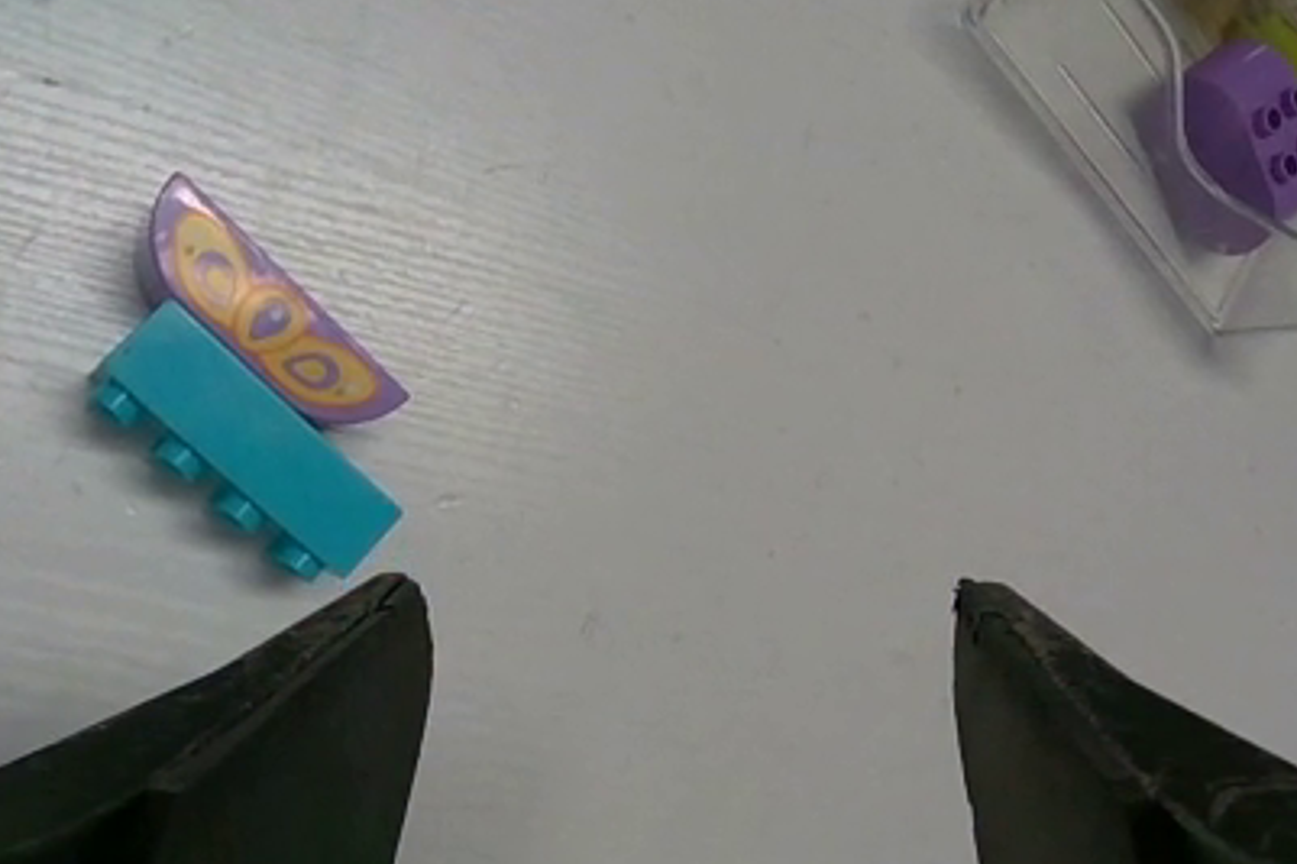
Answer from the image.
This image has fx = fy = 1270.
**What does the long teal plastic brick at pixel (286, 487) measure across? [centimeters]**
I'd estimate 2.2 cm.

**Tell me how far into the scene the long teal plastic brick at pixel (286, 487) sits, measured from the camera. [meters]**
Close to 0.258 m.

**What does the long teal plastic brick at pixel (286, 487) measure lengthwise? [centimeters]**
Roughly 6.2 cm.

